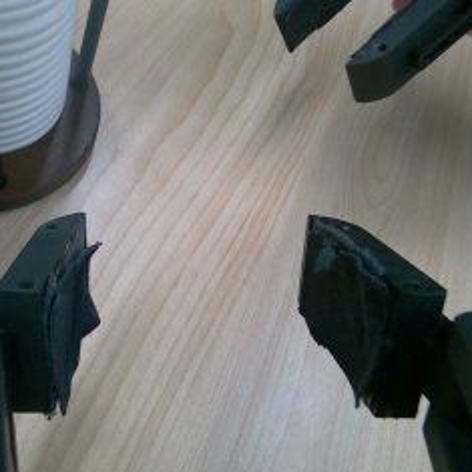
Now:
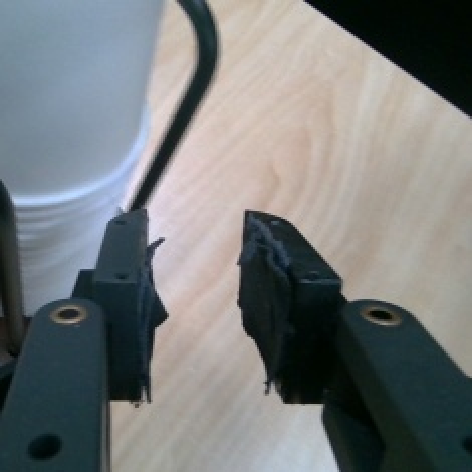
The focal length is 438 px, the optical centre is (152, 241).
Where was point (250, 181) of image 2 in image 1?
[203, 31]
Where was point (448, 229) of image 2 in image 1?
hidden
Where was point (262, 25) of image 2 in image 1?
out of view
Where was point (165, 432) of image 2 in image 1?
[154, 251]
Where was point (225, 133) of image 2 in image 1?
out of view
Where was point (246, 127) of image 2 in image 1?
out of view
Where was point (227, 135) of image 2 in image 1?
out of view
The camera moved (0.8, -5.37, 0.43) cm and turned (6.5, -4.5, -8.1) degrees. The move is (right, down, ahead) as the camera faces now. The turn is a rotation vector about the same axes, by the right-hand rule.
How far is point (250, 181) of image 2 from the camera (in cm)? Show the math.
In image 1: (203, 31)
Lens distortion: small
Without the rotation = (203, 31) rotated by (-6.5, 4.5, 8.1) degrees = (260, 98)
Disparity in y = 98 - 181 = -83 px
Pixels from centre = 98 - 241 = -143 px
Depth = (focal length * move down - pixels from centre * move ahead) / disparity = (438 * (-5.37) - (-143) * 0.43) / (-83) = (-2352.06 - (-61.49)) / (-83) = -2290.57 / (-83) = 27.6 cm
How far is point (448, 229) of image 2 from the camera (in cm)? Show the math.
In image 1: hidden, so can't triangulate
Estimated depth ~ 29.4 cm
